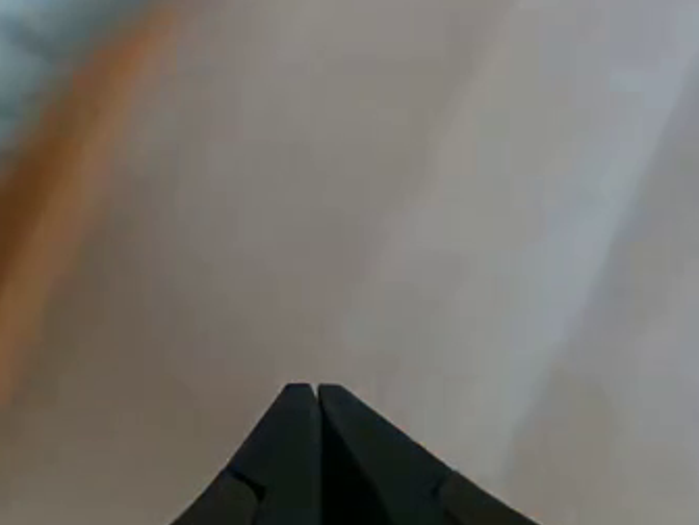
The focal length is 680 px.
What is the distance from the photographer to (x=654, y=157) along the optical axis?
16.2 centimetres

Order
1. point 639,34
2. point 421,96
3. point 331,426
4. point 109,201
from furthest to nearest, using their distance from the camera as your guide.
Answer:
point 639,34 > point 421,96 > point 109,201 > point 331,426

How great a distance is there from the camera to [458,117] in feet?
0.47

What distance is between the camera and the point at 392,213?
13.8 centimetres

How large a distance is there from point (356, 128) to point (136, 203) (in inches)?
1.81

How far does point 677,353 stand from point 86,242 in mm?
131

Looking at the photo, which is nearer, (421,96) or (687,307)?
(421,96)

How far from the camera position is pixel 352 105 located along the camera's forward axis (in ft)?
0.44

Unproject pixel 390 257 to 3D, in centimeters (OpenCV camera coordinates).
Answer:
(0.7, -0.1, 13.7)

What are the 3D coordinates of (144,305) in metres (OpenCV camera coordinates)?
(-0.037, 0.008, 0.119)

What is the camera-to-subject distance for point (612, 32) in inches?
6.26

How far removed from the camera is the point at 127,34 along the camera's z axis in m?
0.12

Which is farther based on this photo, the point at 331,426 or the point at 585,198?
the point at 585,198

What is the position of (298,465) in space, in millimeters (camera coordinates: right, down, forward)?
(-6, 23, 75)

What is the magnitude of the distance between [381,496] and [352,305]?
0.218 feet

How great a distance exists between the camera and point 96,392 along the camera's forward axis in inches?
4.51

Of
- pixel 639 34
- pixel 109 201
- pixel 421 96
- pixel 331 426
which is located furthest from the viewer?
pixel 639 34

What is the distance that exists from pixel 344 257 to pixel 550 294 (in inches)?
1.86

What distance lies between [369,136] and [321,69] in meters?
0.02

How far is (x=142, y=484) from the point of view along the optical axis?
0.385 feet

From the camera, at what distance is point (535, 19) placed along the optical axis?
152 millimetres

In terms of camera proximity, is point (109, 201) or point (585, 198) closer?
point (109, 201)

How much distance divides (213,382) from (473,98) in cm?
7.9
